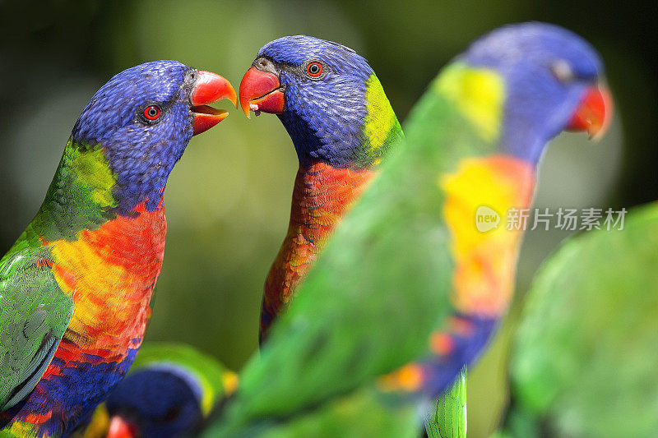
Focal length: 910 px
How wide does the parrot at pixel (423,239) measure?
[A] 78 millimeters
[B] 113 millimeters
A
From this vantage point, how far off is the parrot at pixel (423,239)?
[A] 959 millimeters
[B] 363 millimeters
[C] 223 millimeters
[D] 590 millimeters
C
